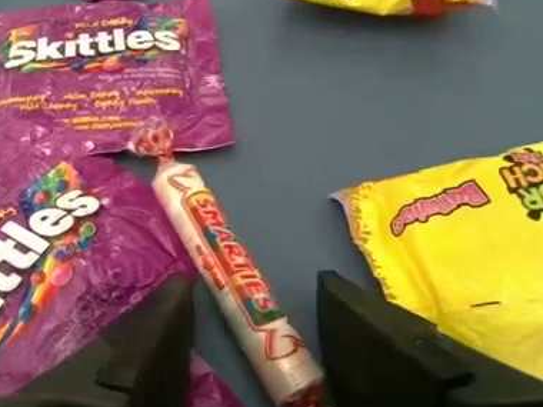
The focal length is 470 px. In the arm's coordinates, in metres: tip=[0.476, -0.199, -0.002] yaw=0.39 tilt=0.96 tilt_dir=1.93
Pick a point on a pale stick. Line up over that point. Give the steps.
Pale stick: at (230, 280)
Spot straight below the gripper: (247, 301)
Offset right in the image ≈ -0.005 m
Offset up in the image ≈ 0.001 m
Image right, in the arm's axes = (cos(yaw), sin(yaw)) = (cos(0.39), sin(0.39)) = (0.925, 0.380)
Image up, in the arm's axes = (-sin(yaw), cos(yaw)) = (-0.380, 0.925)
Move = offset right · image right + offset up · image up = -0.005 · (0.925, 0.380) + 0.001 · (-0.380, 0.925) = (-0.005, -0.001) m
Goal = tip + move = (0.476, -0.199) + (-0.005, -0.001) = (0.471, -0.200) m
Distance to move = √((-0.005)² + (-0.001)²) = 0.005 m
Already lined up (within 0.02 m)? 0.005 < 0.02, so yes
